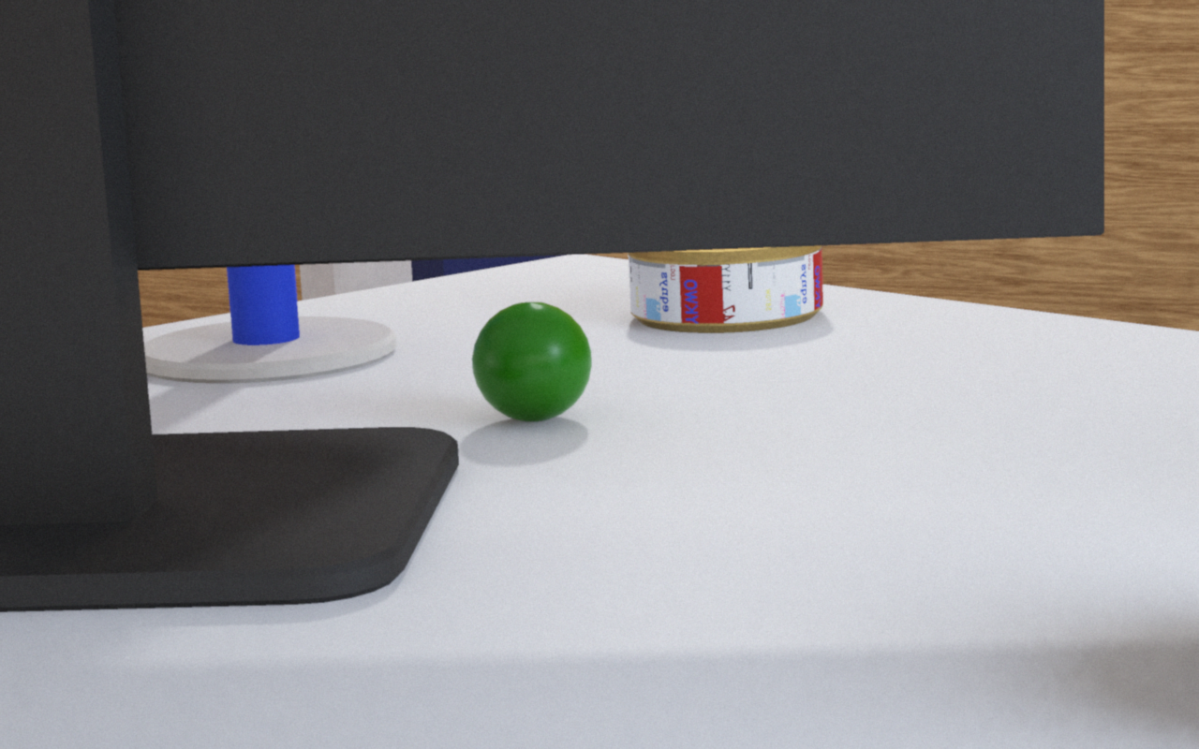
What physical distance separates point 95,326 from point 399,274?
224.6 centimetres

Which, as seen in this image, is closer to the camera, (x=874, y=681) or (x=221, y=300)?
(x=874, y=681)

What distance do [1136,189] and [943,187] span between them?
2903 millimetres

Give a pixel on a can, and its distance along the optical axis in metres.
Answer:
[726, 288], 0.932 metres

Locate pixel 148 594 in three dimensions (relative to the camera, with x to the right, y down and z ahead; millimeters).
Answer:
(-120, 59, 586)

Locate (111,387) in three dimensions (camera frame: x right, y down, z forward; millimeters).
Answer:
(-140, 4, 632)

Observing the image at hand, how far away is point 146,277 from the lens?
4.609 meters

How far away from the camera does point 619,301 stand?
1.030 metres

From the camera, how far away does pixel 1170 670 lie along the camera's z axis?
0.505 meters

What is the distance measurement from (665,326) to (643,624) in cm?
40.1

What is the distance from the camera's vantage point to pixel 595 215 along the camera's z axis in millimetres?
640

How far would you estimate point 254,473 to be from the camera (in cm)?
69.1

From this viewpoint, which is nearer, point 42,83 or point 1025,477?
point 42,83

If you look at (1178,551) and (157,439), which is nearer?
(1178,551)

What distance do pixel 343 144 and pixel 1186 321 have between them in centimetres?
295.7

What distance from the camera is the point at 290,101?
63.9 centimetres

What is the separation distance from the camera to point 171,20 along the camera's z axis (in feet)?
2.087

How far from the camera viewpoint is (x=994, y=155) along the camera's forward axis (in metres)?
0.629
